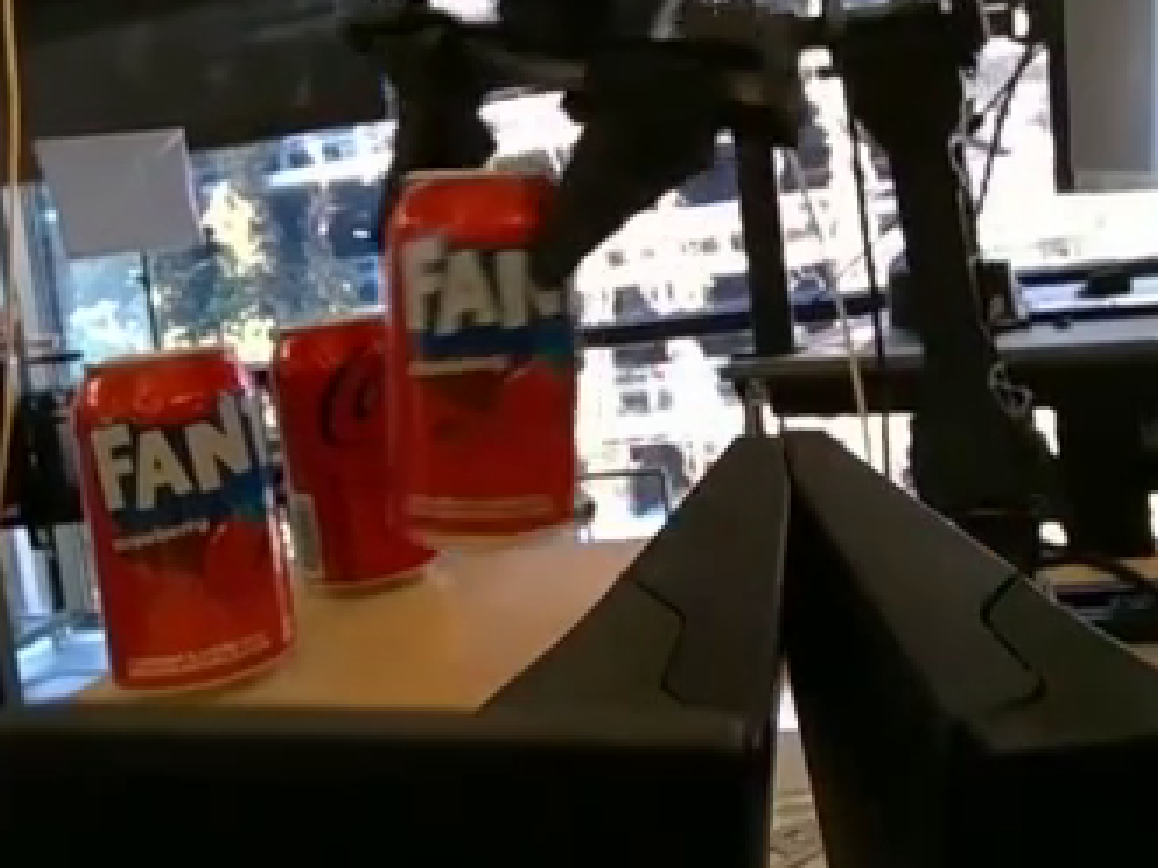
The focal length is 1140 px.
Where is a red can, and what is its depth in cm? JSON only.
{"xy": [190, 551], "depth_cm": 39.5}
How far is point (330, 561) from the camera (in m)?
0.512
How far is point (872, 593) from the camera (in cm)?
7.1
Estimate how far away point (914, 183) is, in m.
0.680
